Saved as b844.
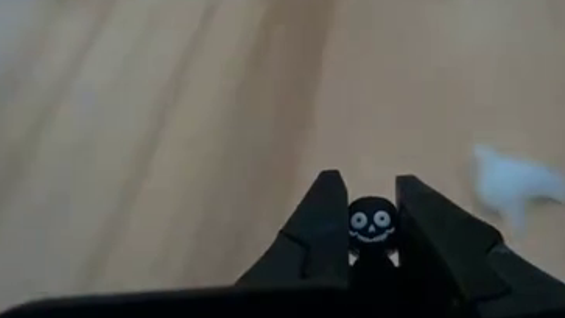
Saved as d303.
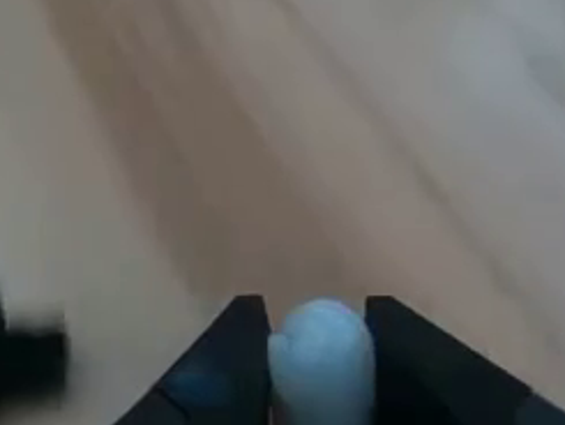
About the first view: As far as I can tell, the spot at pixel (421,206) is 3.5 in from the camera.
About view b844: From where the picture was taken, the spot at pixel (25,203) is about 6.4 in away.
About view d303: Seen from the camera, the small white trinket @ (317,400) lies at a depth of 3.7 in.
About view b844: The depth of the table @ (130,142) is 6.8 in.
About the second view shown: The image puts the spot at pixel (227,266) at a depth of 5.0 in.
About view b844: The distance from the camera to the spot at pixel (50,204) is 6.4 in.
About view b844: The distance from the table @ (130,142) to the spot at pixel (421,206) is 4.5 in.
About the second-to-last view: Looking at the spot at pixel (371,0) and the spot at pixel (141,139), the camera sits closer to the spot at pixel (141,139).
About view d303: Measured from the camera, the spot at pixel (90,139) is 5.5 in away.
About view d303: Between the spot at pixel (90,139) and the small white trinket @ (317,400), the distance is 2.9 in.
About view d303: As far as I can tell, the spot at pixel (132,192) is 5.3 in from the camera.
